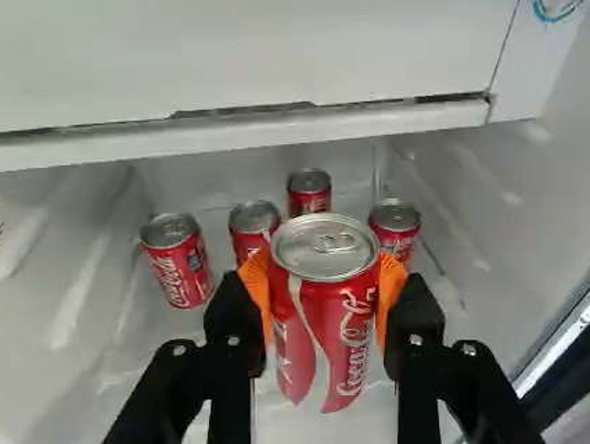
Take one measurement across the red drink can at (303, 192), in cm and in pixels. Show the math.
True span ≈ 5.1 cm
Edges: (288, 192), (330, 192)
Span in the image = 330 − 288 = 42 px
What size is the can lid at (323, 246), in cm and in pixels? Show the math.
True span ≈ 5.1 cm
Edges: (272, 246), (377, 246)
Span in the image = 377 − 272 = 105 px
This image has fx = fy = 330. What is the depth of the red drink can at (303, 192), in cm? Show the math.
Distance = focal length × true span / span in the image = 330 × 5.1 / 42 = 40.1 cm
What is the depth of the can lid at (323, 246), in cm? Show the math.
Distance = focal length × true span / span in the image = 330 × 5.1 / 105 = 16.0 cm
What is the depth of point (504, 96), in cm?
23.4
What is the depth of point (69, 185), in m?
0.31
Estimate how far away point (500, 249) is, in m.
0.32
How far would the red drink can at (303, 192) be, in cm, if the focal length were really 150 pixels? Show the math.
Distance = focal length × true span / span in the image = 150 × 5.1 / 42 = 18.2 cm
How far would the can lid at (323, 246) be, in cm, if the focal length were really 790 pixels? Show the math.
Distance = focal length × true span / span in the image = 790 × 5.1 / 105 = 38.4 cm
